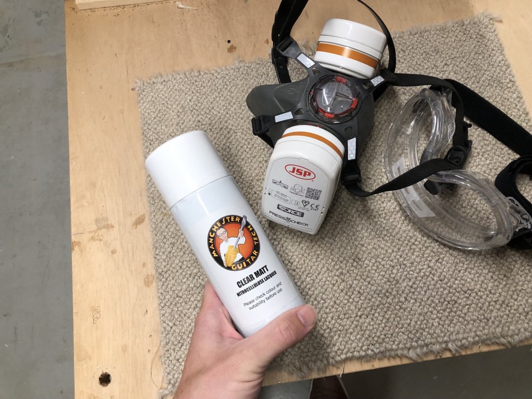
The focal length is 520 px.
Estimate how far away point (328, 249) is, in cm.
53.6
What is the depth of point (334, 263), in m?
0.53
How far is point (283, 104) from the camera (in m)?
0.52
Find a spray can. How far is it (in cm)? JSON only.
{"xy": [222, 231], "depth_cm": 46.7}
